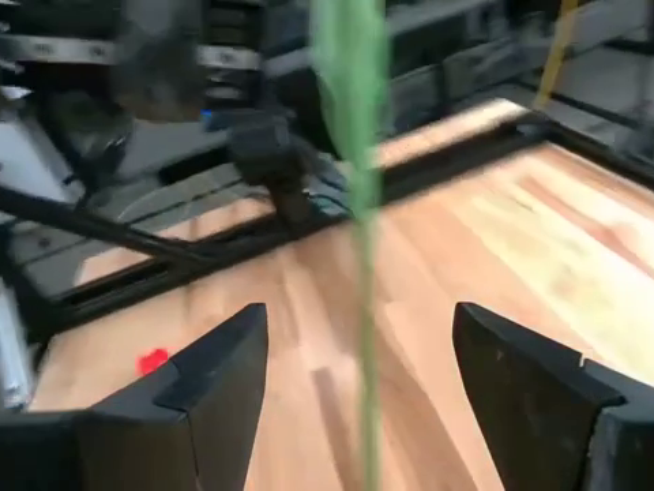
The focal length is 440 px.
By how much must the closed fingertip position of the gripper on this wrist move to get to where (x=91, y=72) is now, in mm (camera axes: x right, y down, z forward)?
(-122, -100, 98)

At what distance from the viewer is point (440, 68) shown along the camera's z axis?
2543 mm

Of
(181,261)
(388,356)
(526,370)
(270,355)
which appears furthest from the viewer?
(181,261)

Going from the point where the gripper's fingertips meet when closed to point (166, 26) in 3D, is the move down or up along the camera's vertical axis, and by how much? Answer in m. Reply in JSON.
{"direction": "up", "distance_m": 0.111}

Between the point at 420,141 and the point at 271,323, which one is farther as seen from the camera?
the point at 420,141

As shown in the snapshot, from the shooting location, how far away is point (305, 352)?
1.438 ft

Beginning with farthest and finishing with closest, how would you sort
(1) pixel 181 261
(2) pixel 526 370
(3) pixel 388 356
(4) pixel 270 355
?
(1) pixel 181 261 → (4) pixel 270 355 → (3) pixel 388 356 → (2) pixel 526 370

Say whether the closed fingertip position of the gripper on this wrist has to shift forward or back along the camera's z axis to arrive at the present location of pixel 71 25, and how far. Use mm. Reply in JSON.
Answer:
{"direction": "forward", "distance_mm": 89}

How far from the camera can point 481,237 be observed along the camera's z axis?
500 millimetres

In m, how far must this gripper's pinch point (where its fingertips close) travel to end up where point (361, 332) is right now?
0.34

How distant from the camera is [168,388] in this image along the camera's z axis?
0.06 m

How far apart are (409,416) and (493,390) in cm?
28.8

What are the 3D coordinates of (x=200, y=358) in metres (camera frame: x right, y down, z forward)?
(-0.021, 0.019, 0.073)

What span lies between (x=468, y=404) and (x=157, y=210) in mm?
739

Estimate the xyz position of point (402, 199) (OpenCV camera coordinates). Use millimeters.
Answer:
(105, -63, 615)

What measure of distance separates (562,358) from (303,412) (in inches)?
13.32

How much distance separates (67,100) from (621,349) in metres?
0.41

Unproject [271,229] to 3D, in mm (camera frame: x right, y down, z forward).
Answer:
(-77, -22, 617)

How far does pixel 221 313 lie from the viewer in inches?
20.85

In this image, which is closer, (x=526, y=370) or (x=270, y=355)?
(x=526, y=370)

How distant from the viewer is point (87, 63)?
7.97 inches

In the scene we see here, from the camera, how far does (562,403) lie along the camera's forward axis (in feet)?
0.21

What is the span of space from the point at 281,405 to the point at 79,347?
319 mm

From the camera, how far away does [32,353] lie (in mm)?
574

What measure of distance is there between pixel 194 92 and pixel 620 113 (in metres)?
2.62

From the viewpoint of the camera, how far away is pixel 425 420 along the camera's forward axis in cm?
34.3

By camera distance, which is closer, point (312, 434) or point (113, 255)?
point (312, 434)
